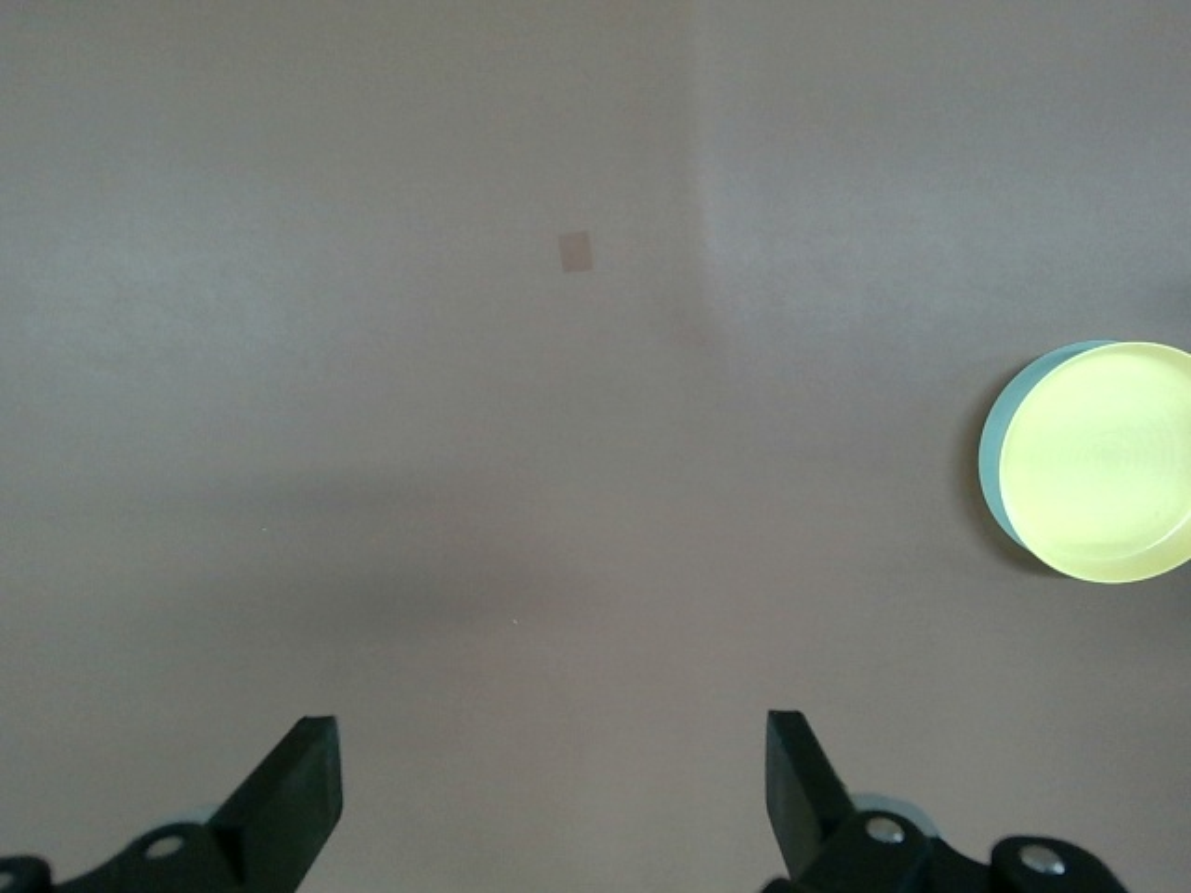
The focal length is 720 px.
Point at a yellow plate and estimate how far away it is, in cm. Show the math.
Pixel: (1098, 441)
Opposite edges: (1095, 348), (1095, 581)
Size in pixels = 581 - 348 = 233 px
Actual size: about 18.3 cm
Depth = focal length * actual size / size in pixels = 720 * 18.3 / 233 = 56.5 cm
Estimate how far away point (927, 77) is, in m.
0.538
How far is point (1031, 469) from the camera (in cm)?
56.8
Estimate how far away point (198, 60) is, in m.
0.548
